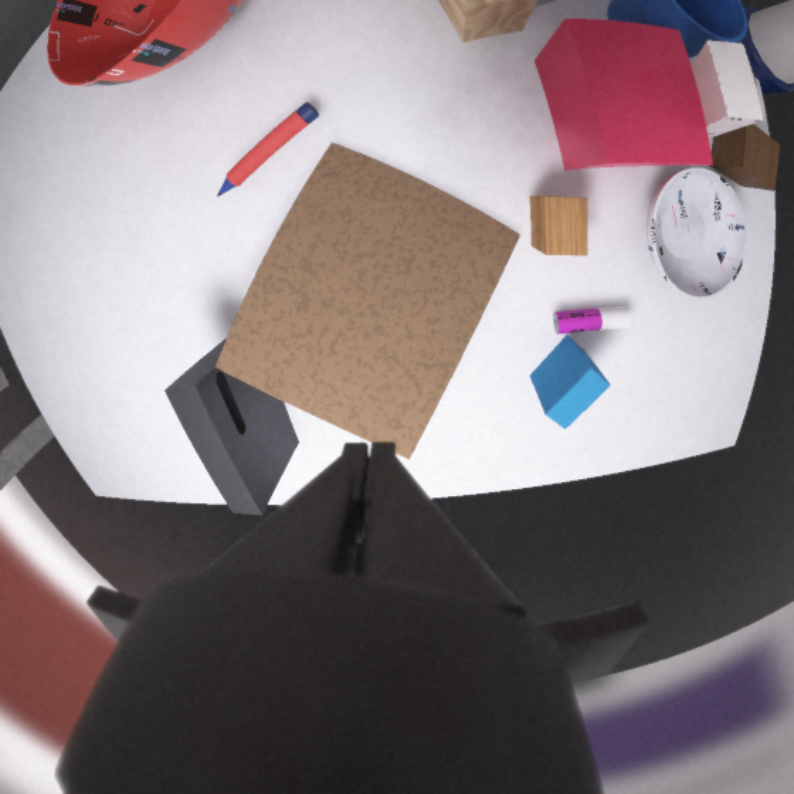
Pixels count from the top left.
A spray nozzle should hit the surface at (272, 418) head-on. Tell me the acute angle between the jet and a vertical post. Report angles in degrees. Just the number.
90
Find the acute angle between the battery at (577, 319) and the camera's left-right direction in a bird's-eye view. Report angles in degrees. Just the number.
12
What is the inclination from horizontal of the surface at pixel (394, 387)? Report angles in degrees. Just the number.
25
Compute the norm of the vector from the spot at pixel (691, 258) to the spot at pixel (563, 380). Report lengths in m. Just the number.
0.167
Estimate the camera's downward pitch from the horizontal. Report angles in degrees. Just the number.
58
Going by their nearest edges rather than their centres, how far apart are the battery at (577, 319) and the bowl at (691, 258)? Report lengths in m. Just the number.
0.040
